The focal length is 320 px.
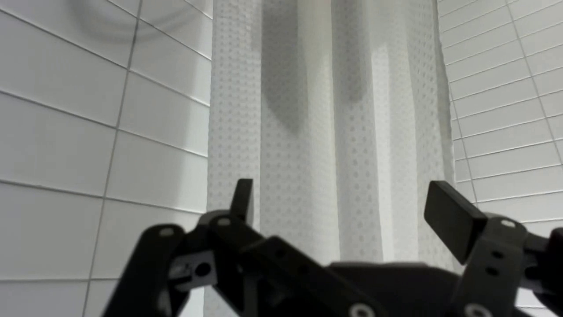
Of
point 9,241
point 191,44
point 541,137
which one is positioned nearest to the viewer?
point 9,241

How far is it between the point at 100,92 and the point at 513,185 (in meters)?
0.683

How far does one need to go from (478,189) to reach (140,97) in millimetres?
622

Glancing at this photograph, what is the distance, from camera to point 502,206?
604 millimetres

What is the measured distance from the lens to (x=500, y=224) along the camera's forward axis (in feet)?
0.382

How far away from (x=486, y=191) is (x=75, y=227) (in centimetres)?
67.0

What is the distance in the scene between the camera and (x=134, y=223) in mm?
332

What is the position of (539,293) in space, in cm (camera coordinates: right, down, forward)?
(9.2, 4.8, 11.6)

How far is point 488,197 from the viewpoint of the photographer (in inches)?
24.44

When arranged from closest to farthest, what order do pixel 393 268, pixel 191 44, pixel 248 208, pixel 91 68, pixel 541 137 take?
pixel 393 268 < pixel 248 208 < pixel 91 68 < pixel 191 44 < pixel 541 137

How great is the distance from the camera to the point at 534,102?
2.017ft

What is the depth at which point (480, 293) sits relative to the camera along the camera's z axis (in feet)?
0.244

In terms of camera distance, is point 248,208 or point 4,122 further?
point 4,122

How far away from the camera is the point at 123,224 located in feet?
1.061

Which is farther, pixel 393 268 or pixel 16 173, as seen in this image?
pixel 16 173

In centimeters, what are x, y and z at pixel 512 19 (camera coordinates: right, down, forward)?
(48.4, -29.7, 68.3)

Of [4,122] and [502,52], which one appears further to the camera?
[502,52]

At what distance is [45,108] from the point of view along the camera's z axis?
0.950 feet

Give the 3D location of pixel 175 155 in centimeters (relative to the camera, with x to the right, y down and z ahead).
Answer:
(-13.0, -0.5, 38.9)

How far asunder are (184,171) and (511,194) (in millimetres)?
586

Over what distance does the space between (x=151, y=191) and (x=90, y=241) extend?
0.079 metres

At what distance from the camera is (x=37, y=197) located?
27.0 cm
